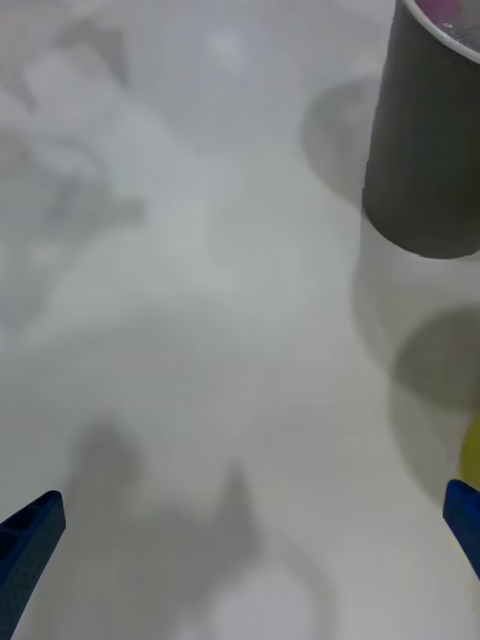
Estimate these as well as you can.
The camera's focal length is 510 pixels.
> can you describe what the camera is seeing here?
it's a view down onto a pale, slightly shiny surface with soft shadows across it. a dark gray cup with a light rim stands at the upper right, and a bit of something yellow shows at the right edge. two blue gripper fingertips poke in at the bottom corners.
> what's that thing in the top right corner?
a dark gray cup
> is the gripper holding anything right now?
no, nothing between the fingers
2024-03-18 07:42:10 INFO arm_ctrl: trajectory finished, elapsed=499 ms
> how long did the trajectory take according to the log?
the log says it took 499 ms.
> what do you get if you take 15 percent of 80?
15 percent of 80 is 12.
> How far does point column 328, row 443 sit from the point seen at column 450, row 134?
0.267 m.
